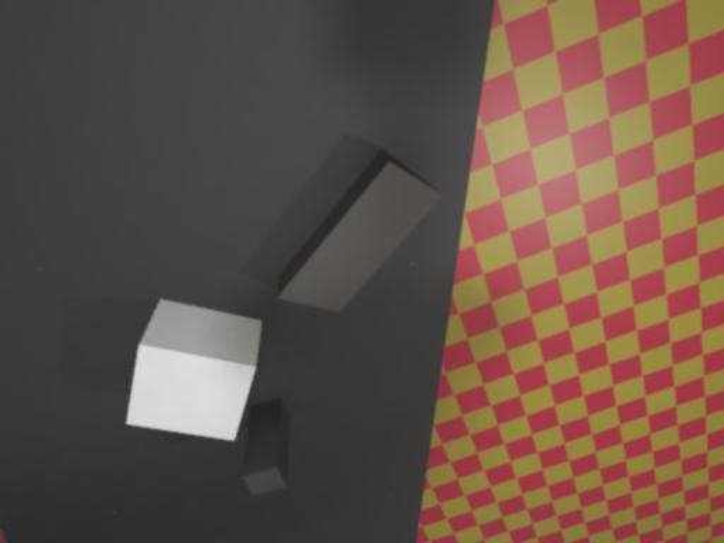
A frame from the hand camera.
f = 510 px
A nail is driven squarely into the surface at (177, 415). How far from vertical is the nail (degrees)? 0
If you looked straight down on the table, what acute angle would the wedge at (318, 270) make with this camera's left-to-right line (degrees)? 51
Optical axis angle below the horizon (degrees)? 60
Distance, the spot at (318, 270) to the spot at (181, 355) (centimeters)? 10.6
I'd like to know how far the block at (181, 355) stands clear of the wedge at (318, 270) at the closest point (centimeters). 4.1
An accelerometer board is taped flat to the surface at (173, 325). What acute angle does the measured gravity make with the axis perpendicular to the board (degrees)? 90
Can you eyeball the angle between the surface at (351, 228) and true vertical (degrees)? 61
